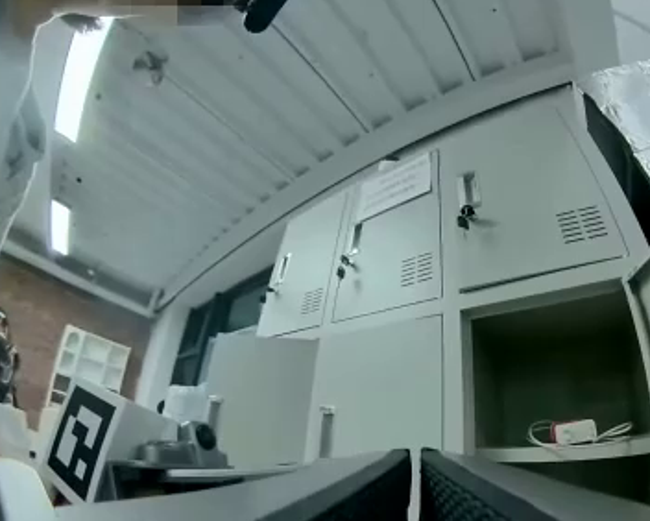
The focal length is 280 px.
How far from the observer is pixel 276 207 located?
2357 millimetres

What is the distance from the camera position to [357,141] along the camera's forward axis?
190.1cm

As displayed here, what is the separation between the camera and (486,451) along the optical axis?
29.2cm

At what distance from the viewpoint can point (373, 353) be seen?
46.7cm

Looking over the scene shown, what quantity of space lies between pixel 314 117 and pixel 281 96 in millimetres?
243

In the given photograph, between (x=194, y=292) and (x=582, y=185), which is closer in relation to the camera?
(x=582, y=185)

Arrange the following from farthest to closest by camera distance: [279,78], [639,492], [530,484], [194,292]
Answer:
1. [194,292]
2. [279,78]
3. [639,492]
4. [530,484]

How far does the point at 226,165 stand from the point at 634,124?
2.42 metres

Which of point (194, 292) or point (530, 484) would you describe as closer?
point (530, 484)

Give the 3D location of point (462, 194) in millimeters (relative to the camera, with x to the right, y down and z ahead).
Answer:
(258, -137, 498)

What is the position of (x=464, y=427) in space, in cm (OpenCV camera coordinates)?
(17.4, 22.2, 29.4)

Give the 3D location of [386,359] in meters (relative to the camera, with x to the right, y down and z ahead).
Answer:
(0.098, 0.166, 0.441)

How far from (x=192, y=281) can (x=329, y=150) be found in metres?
2.40

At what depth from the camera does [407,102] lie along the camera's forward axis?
1.59 meters

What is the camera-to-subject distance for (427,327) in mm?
416

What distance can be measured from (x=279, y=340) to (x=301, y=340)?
0.05 metres

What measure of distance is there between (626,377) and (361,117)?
1.90m

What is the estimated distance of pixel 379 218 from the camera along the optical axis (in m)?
0.66

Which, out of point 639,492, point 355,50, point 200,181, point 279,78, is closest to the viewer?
point 639,492

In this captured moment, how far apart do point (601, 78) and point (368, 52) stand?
1275 millimetres

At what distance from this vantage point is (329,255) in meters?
0.73

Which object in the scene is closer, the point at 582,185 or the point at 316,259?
the point at 582,185

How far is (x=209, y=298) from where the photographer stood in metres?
3.73
